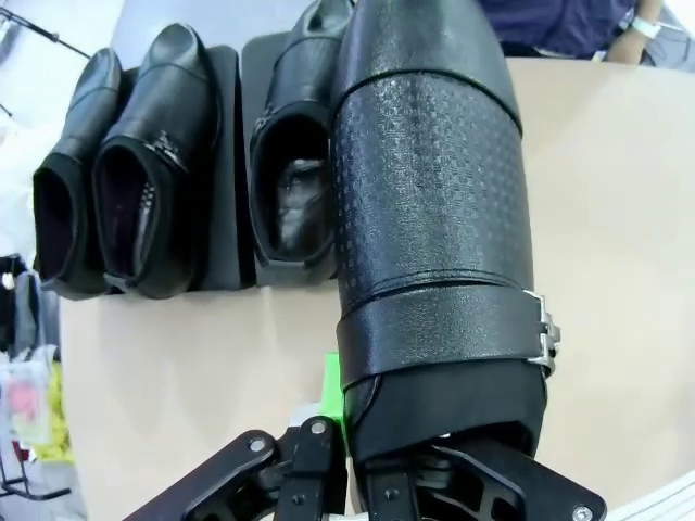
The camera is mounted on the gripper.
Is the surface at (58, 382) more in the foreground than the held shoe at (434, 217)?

No

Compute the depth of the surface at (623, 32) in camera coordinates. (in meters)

0.486 meters

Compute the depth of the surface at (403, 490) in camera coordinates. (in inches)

3.2 inches

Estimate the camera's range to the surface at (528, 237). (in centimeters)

11.5 centimeters

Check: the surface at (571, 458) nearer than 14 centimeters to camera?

No

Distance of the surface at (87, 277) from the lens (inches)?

11.7 inches

